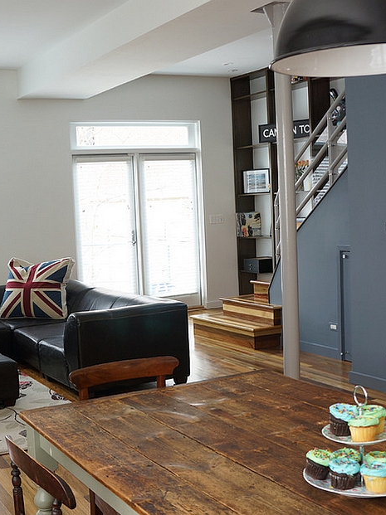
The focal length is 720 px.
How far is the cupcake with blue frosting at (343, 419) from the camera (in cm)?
195.0
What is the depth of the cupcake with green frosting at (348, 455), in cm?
181.2
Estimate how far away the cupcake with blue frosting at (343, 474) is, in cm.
172.5
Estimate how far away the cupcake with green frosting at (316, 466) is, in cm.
179.2
